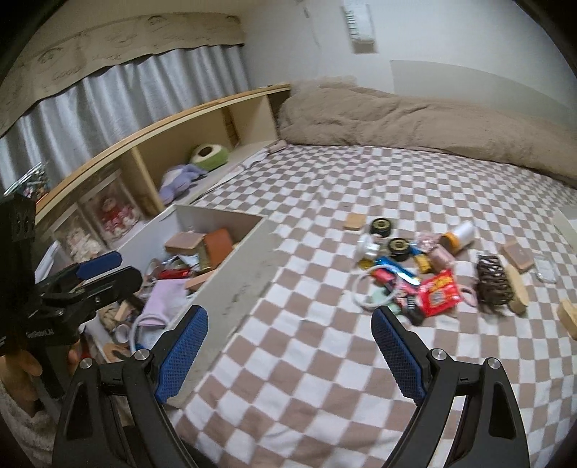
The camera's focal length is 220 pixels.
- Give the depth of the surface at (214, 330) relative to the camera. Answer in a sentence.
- In this image, the depth of the surface at (214, 330) is roughly 275 millimetres.
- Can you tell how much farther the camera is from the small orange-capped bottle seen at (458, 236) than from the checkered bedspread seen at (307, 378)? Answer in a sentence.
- The small orange-capped bottle seen at (458, 236) sits deeper in the scene than the checkered bedspread seen at (307, 378), by 75 millimetres.
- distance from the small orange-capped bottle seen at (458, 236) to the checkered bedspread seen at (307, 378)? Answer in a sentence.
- Between the small orange-capped bottle seen at (458, 236) and the checkered bedspread seen at (307, 378), the distance is 347 millimetres.
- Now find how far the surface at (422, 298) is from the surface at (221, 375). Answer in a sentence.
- The distance from the surface at (221, 375) to the surface at (422, 298) is 316 millimetres.
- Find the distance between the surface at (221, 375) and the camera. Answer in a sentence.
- The depth of the surface at (221, 375) is 264 millimetres.
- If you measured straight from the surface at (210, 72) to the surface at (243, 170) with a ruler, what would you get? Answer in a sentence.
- The real-world distance between the surface at (210, 72) and the surface at (243, 170) is approximately 699 millimetres.
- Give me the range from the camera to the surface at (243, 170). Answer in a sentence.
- The estimated depth of the surface at (243, 170) from the camera is 817 millimetres.
